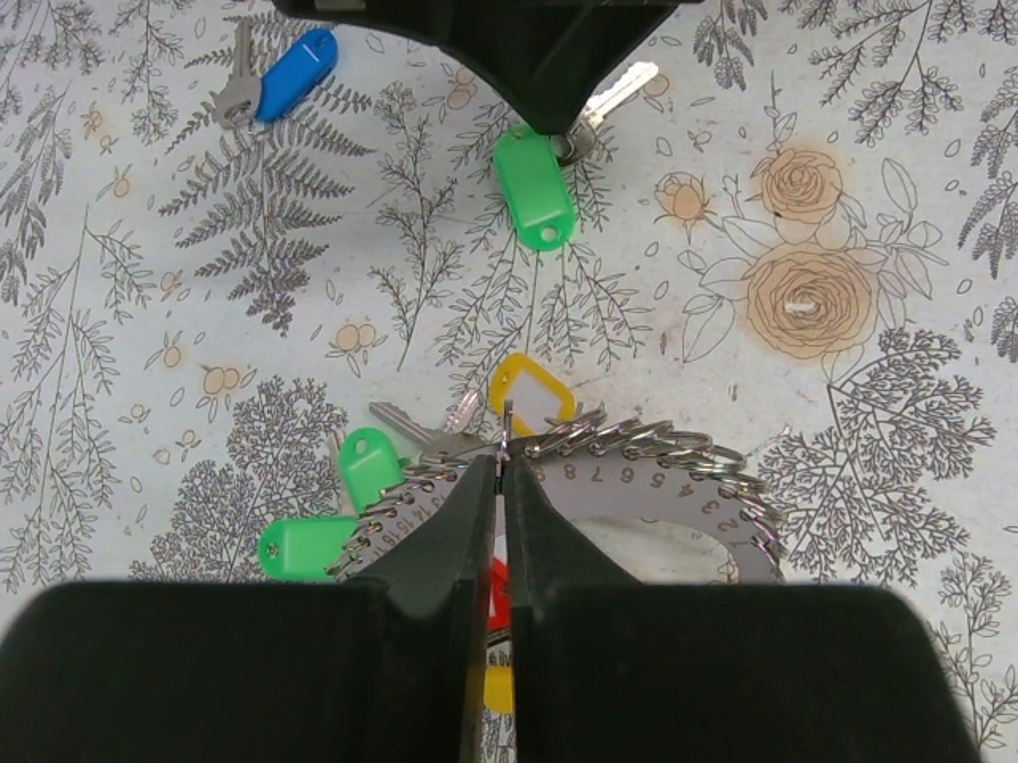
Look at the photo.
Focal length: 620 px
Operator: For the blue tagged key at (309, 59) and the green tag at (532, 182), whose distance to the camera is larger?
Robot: the blue tagged key
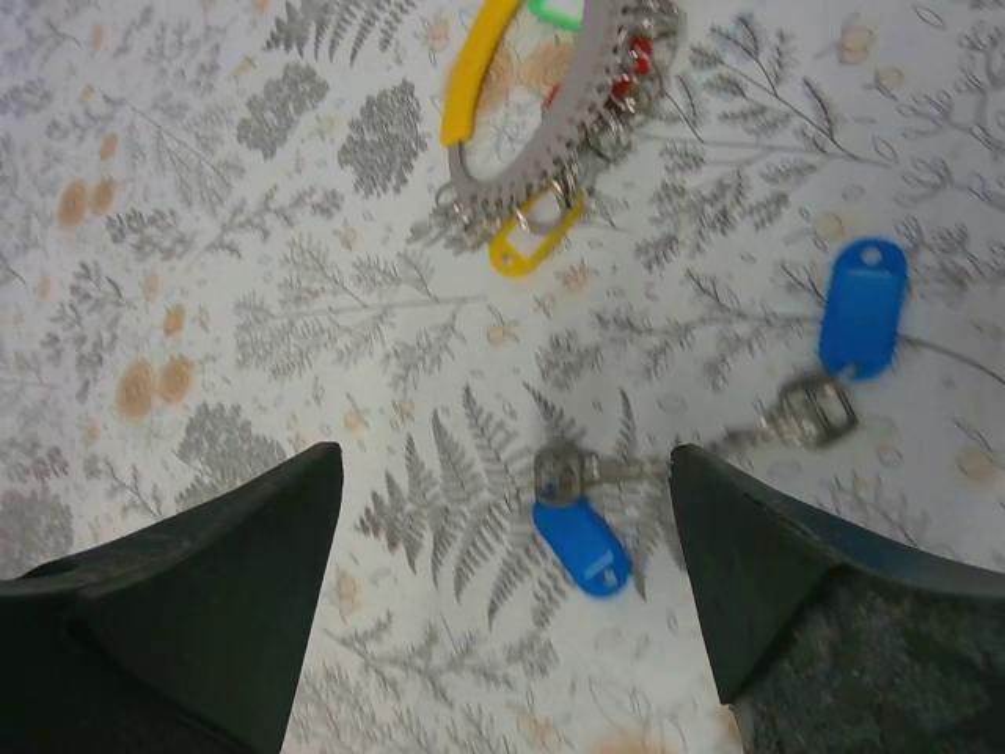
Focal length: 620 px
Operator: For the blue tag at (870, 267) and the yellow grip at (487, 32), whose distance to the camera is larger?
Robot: the yellow grip
